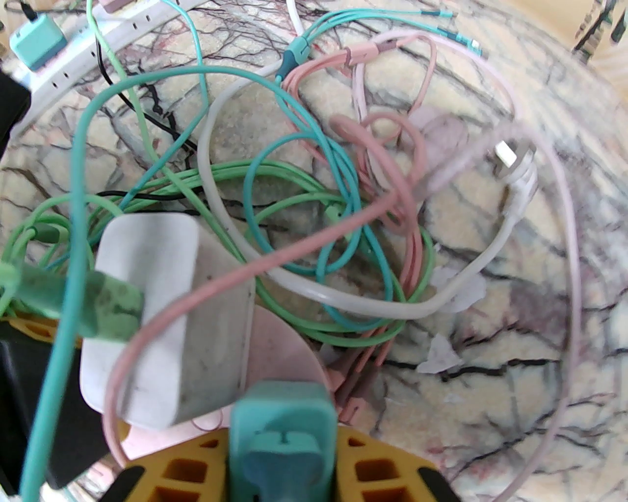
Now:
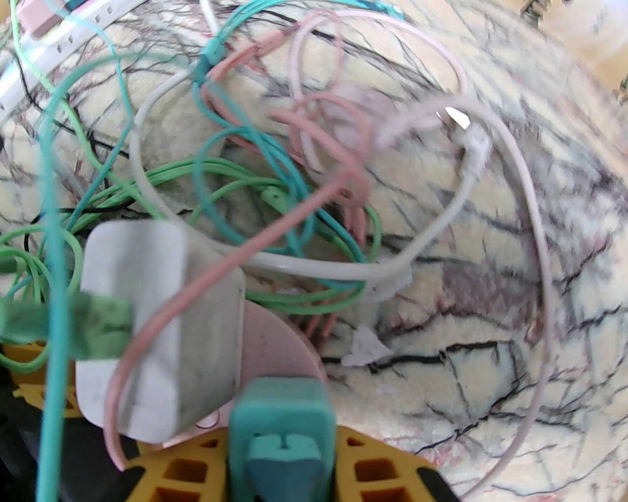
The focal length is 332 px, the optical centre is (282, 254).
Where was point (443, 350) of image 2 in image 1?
[505, 364]
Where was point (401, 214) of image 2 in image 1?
[478, 232]
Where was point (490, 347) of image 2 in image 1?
[542, 365]
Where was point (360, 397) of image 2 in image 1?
[429, 404]
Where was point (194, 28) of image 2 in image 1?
[282, 26]
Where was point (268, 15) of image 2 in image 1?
[356, 25]
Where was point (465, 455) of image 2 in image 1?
[508, 468]
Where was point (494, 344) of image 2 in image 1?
[546, 362]
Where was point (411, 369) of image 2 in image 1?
[476, 380]
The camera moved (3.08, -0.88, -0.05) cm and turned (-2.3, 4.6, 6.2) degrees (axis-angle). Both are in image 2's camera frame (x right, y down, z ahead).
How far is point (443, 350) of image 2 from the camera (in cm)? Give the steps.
In image 1: (505, 364)
Lens distortion: too large to triangulate
Estimated depth: about 15.2 cm
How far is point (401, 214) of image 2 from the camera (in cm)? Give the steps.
In image 1: (478, 232)
Lens distortion: too large to triangulate
Estimated depth: about 16.6 cm
